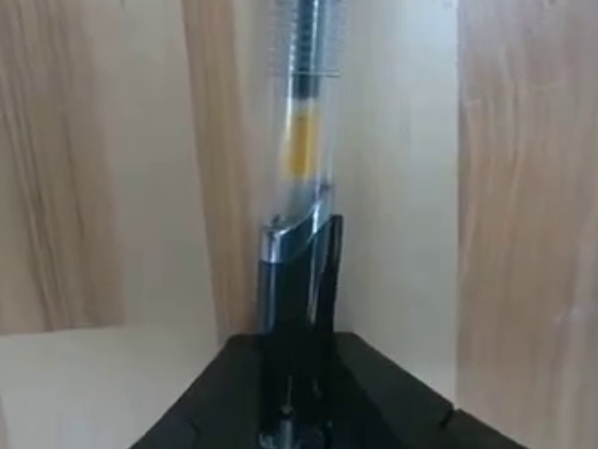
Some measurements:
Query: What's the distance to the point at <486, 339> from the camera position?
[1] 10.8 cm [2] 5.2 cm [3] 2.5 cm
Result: 1
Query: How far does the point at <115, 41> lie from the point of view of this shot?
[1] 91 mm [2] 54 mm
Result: 1
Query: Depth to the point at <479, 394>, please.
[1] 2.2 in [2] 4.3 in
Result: 2
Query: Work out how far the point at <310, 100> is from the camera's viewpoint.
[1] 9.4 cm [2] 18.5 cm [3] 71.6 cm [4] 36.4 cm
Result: 1
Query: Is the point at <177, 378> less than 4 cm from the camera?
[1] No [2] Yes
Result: 1
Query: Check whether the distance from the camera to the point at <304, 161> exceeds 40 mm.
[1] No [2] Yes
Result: 2
